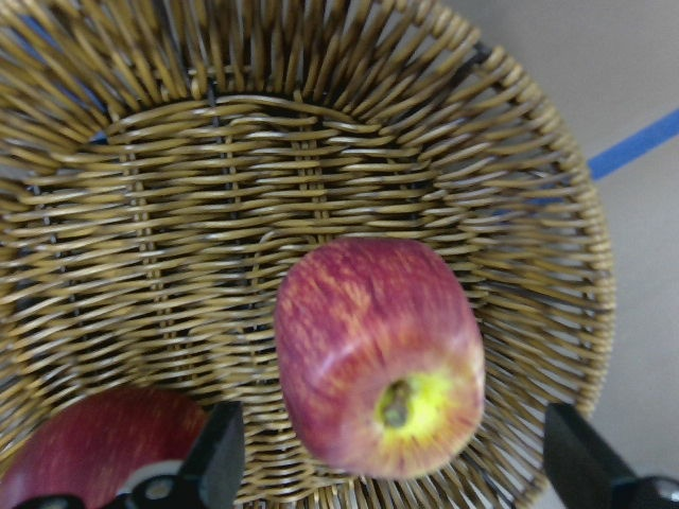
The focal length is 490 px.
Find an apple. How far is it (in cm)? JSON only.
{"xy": [376, 354], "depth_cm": 12.5}
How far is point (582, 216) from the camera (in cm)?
15.6
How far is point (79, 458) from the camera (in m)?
0.145
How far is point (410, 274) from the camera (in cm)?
13.7
